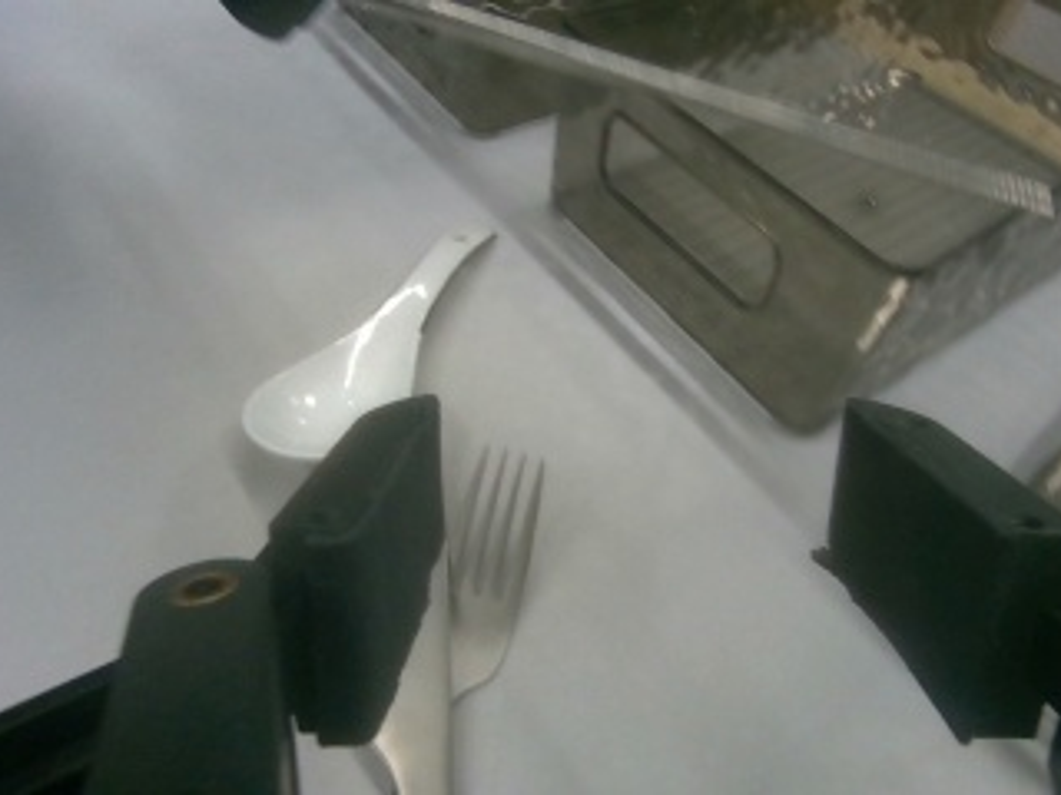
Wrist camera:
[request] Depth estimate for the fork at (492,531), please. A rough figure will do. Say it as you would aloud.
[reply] Twenty-one centimetres.
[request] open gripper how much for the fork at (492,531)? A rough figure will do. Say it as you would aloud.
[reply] Two centimetres.
